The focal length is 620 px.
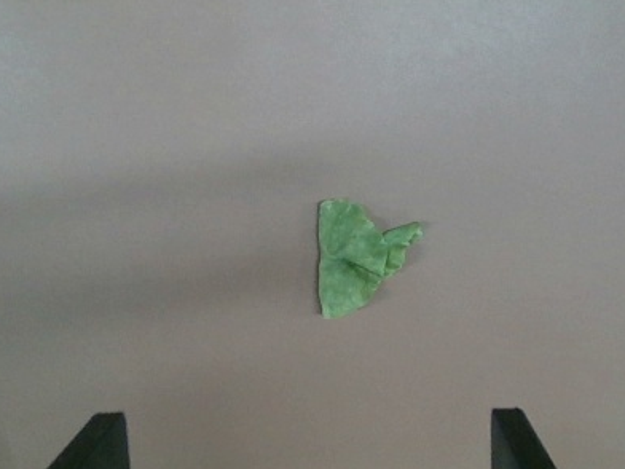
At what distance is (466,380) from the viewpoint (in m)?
0.639

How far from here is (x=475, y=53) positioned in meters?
0.556

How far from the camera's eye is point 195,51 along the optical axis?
1.878 feet

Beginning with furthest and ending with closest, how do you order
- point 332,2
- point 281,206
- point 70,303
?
point 70,303, point 281,206, point 332,2

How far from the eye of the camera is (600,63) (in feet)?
1.807

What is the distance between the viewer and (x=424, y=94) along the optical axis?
56.9 cm

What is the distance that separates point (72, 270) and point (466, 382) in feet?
1.362

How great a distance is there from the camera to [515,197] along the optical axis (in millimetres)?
588

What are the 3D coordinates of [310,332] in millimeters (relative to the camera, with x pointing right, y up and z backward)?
(-2, -99, -636)

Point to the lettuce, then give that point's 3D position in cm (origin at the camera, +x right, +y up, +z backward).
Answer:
(349, 262), at (3.7, -2.7, -60.4)

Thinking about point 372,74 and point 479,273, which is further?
point 479,273

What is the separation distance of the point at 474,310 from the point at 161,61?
0.388 metres

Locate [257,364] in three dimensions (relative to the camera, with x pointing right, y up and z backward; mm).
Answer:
(-56, -132, -648)

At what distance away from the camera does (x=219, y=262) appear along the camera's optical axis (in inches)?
24.52

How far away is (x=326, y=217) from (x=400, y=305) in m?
0.118

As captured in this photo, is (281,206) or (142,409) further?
(142,409)

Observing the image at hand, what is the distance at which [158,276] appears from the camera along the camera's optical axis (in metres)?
0.630
